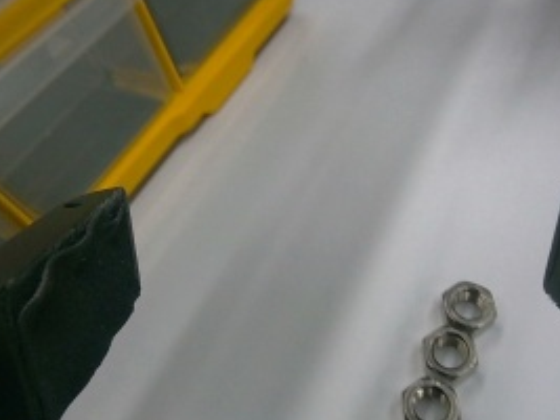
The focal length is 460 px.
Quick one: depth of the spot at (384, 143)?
27.2 centimetres
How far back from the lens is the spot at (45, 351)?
6.8 centimetres
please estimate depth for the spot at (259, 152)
28.9 centimetres
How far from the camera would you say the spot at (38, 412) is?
6.7 centimetres
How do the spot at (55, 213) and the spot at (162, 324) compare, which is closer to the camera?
the spot at (55, 213)
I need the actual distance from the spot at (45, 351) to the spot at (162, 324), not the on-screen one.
16.8 centimetres
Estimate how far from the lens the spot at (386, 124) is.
28.1 centimetres
